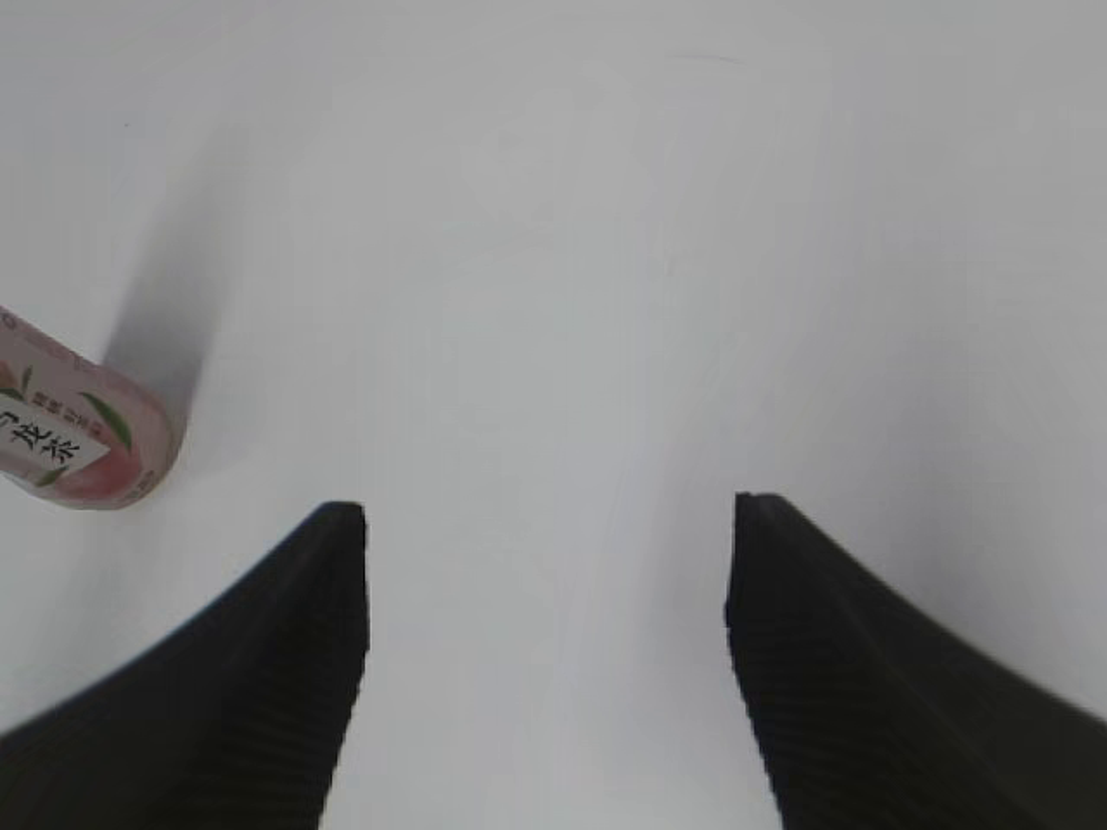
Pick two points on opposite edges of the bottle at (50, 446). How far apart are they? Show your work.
Physical span ~ 5.6 cm
Endpoints: (26, 490), (97, 365)
Span in pixels = sqrt((97 - 26)**2 + (490 - 365)**2) = 144 px
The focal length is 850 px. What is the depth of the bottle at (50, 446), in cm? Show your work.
Depth = focal length * physical span / span in pixels = 850 * 5.6 / 144 = 33.1 cm
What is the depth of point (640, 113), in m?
0.414
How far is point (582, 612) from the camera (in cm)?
33.1
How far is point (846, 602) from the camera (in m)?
0.088
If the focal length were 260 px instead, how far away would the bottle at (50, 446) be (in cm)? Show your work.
Depth = focal length * physical span / span in pixels = 260 * 5.6 / 144 = 10.1 cm
